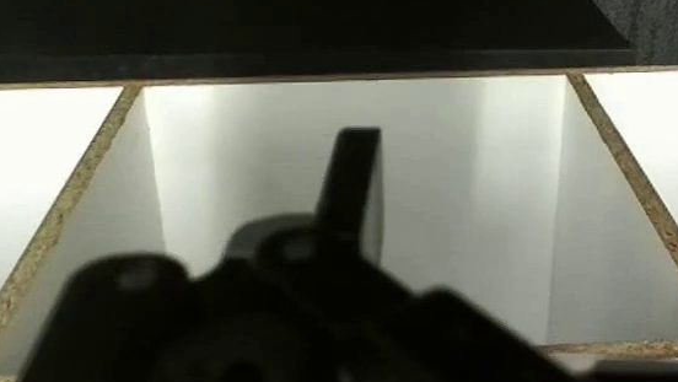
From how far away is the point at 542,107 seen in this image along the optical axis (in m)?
0.616

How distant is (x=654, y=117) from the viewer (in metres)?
0.621

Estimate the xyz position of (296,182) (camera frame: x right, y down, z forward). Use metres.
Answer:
(-0.029, -0.007, 0.649)

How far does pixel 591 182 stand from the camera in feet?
1.791

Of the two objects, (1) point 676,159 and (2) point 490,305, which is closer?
(1) point 676,159

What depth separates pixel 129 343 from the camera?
0.333 feet

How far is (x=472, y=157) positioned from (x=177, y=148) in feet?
0.671

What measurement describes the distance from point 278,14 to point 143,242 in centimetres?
21.0

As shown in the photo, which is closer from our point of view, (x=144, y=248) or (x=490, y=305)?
(x=144, y=248)

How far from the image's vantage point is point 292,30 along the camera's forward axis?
2.190 ft

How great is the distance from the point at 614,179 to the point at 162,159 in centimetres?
31.3

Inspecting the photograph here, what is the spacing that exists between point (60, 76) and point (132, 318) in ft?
1.867

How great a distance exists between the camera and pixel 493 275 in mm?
686

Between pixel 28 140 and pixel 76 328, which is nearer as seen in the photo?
pixel 76 328

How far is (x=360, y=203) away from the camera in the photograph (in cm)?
13.1

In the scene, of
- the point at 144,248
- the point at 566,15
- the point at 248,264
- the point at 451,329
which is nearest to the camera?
the point at 451,329

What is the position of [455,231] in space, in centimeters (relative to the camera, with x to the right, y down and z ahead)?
(8.6, 3.0, 66.8)

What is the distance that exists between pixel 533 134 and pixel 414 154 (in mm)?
86

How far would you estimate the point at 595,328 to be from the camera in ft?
1.787

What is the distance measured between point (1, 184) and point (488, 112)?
0.335 metres

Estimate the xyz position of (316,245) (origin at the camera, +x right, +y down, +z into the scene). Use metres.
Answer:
(-0.003, 0.007, 0.119)

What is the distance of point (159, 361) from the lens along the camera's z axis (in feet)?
0.326

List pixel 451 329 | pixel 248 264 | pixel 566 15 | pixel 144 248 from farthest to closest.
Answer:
pixel 566 15
pixel 144 248
pixel 248 264
pixel 451 329
